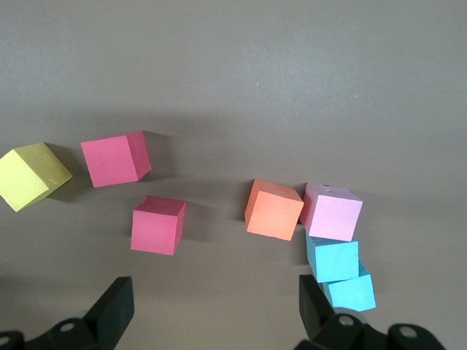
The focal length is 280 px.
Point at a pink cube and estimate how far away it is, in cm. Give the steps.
Location: (117, 158)
Opposite edges: (88, 166), (147, 153)
Size in pixels = sqrt((147 - 88)**2 + (166 - 153)**2) = 60 px
Physical size ~ 7.9 cm
Distance = focal length * physical size / size in pixels = 280 * 7.9 / 60 = 36.9 cm
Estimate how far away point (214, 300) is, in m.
0.474
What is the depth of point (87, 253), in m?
0.453
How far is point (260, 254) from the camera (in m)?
0.451
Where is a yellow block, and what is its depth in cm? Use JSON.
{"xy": [33, 173], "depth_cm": 35.8}
